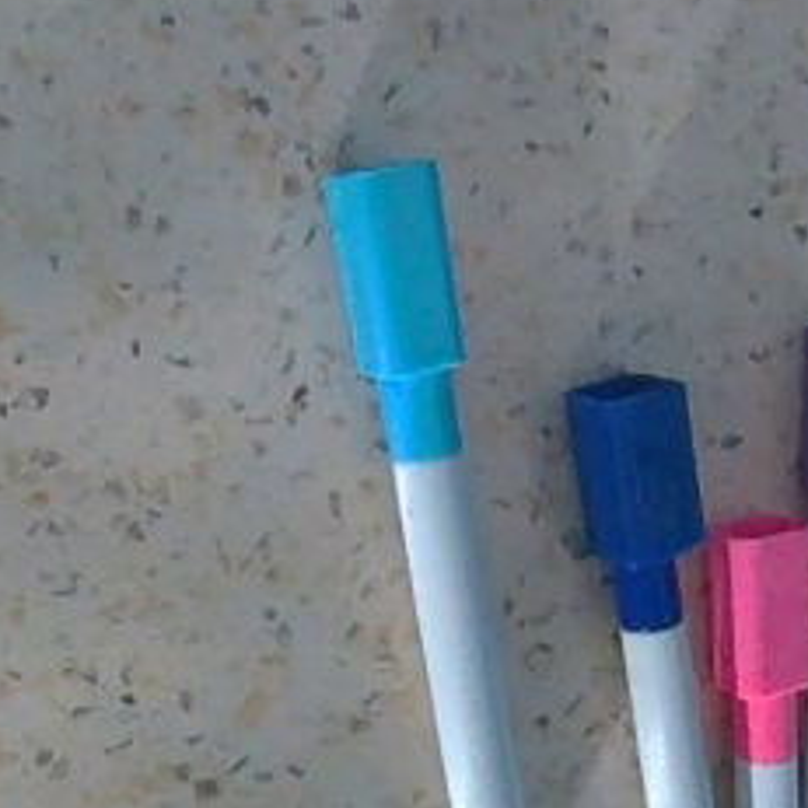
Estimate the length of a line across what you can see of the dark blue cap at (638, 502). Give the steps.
Physical span ≈ 3.4 cm
Endpoints: (623, 375), (654, 628)
Apparent span = sqrt((654 - 623)^2 + (628 - 375)^2) = 255 px
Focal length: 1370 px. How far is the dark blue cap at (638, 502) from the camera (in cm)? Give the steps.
Depth = focal length * physical span / apparent span = 1370 * 3.4 / 255 = 18.3 cm
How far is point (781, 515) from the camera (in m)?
0.201
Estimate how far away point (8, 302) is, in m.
0.150
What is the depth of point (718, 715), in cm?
20.2
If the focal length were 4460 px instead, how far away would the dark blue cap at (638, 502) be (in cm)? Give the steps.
Depth = focal length * physical span / apparent span = 4460 * 3.4 / 255 = 59.5 cm
